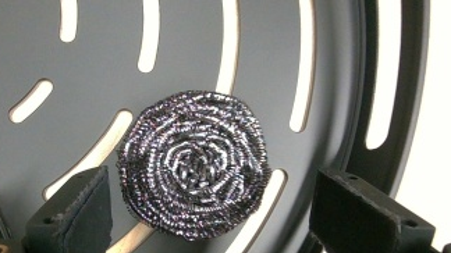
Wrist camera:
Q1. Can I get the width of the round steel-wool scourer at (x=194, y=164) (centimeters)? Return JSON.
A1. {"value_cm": 5.5}

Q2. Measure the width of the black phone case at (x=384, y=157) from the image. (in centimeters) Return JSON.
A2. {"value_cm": null}

